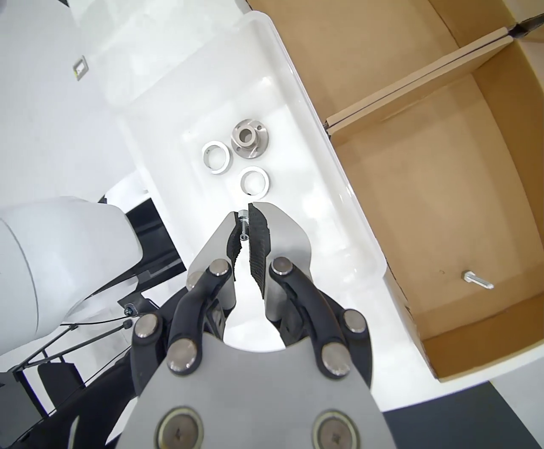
**Question:** Quick one: depth of the flanged metal hub at (246, 138)? Use centimeters. Reply in plain English.
**Answer:** I'd estimate 29.2 centimetres.

**Question:** Which sits in front relative to the camera, the point at (302, 22) or the point at (153, 218)? Reply in plain English.
**Answer:** Going with the point at (302, 22).

**Question:** the point at (218, 370) further from lens than the point at (281, 291)
**Answer:** No

**Question:** Depth-wise, the point at (392, 240) or the point at (86, 251): which comes first? Reply in plain English.
**Answer:** Closer: the point at (392, 240)

